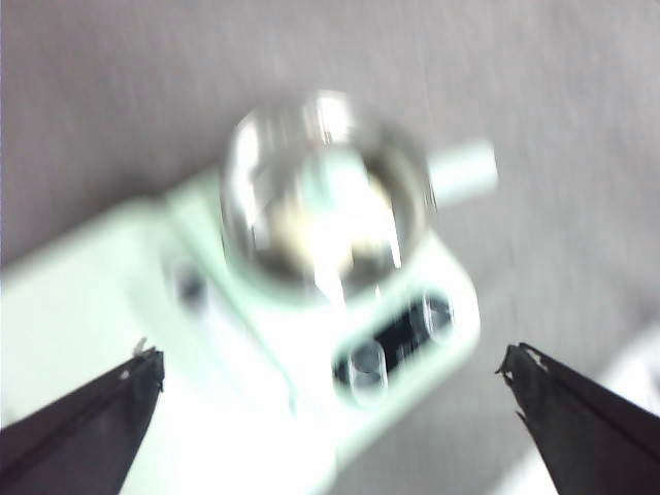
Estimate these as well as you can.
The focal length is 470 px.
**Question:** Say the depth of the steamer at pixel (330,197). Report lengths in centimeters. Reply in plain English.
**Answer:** It's about 29.8 centimetres away.

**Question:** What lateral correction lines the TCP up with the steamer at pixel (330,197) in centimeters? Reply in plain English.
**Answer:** Maybe 0.6 centimetres to the left.

